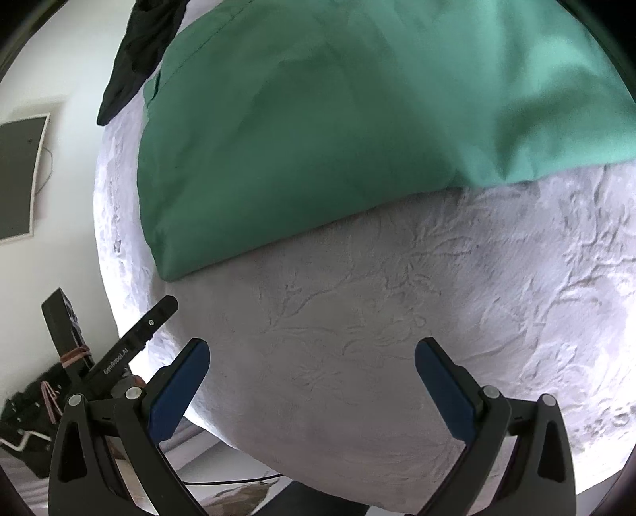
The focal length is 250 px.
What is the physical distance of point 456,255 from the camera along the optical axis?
111 millimetres

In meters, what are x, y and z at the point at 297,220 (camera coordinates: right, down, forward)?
(-0.009, -0.028, 0.141)

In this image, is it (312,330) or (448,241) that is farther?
(312,330)

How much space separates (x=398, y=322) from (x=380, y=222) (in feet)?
0.187

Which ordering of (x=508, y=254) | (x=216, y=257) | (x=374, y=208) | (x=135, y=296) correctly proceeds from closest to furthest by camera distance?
(x=508, y=254) → (x=374, y=208) → (x=216, y=257) → (x=135, y=296)

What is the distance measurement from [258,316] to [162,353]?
25.8 centimetres

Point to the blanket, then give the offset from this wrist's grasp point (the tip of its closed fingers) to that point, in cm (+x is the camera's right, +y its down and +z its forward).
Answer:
(397,318), offset (4.6, -0.9, 0.2)

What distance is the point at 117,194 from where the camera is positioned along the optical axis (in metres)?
0.356

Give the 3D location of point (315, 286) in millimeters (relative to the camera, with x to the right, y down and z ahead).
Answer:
(1, 11, 157)

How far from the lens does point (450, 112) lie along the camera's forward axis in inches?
3.36

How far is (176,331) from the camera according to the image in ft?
0.920

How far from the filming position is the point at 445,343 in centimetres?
11.8

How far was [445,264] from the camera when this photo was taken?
0.114 m

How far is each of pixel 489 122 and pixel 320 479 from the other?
317 mm

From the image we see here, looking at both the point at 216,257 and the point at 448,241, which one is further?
the point at 216,257

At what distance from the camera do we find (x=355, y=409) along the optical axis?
15.2cm

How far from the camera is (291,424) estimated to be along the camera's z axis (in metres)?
0.191

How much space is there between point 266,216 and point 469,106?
0.131 m
